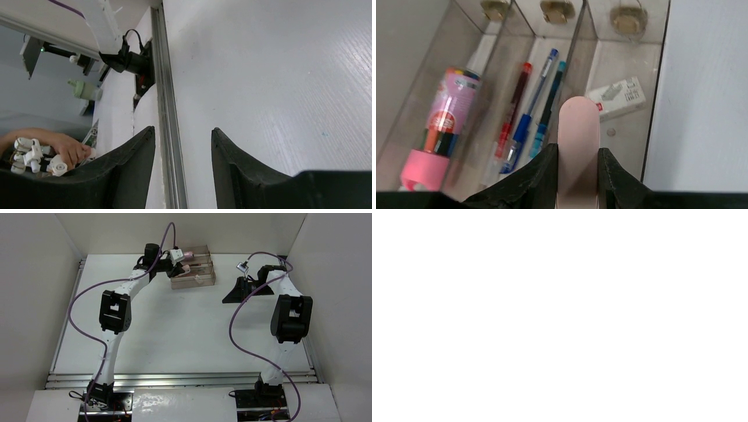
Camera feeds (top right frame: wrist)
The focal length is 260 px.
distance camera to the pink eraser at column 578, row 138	13.7 centimetres
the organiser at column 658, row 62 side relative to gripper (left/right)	right
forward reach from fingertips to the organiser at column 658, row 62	14.3 centimetres
